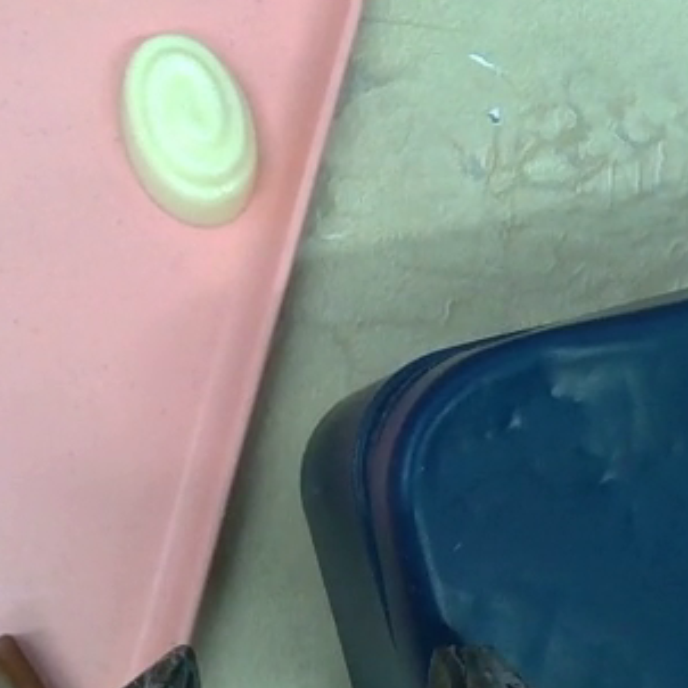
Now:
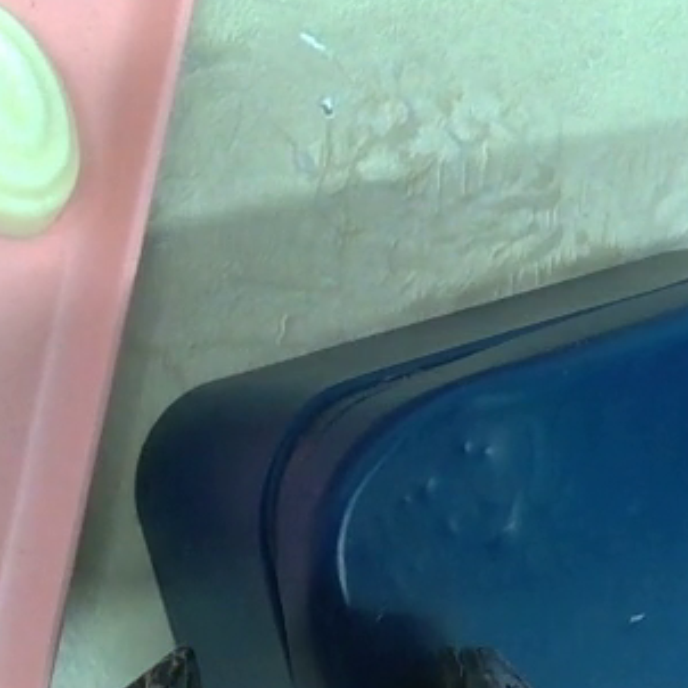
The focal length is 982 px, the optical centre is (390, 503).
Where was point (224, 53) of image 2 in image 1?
[396, 75]
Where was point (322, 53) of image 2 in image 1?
[489, 70]
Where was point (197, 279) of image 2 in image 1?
[365, 266]
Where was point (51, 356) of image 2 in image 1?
[230, 324]
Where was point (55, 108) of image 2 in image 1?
[233, 114]
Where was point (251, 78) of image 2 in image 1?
[421, 94]
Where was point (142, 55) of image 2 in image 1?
[317, 76]
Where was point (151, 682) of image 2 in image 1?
on the gripper
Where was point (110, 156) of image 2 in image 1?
[286, 158]
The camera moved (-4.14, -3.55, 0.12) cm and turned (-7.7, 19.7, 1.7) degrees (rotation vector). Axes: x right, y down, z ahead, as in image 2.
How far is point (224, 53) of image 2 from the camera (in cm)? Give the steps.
Same point in image 1: (396, 75)
Lens distortion: small
With the camera's turn undone = (396, 75) rotated by (7.7, -19.7, -1.7) degrees = (14, -123)
Disparity in x = 14 - 224 = -210 px
Pixels from centre = 14 - 390 = -376 px
Depth = (focal length * move right - pixels from centre * move ahead) / disparity = (982 * (-4.14) - (-376) * 0.12) / (-210) = (-4065.48 - (-45.12)) / (-210) = -4020.36 / (-210) = 19.1 cm
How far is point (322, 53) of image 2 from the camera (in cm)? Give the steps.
Same point in image 1: (489, 70)
Lens distortion: small
With the camera's turn undone = (489, 70) rotated by (7.7, -19.7, -1.7) degrees = (124, -113)
Disparity in x = 124 - 322 = -198 px
Pixels from centre = 124 - 390 = -266 px
Depth = (focal length * move right - pixels from centre * move ahead) / disparity = (982 * (-4.14) - (-266) * 0.12) / (-198) = (-4065.48 - (-31.92)) / (-198) = -4033.56 / (-198) = 20.4 cm
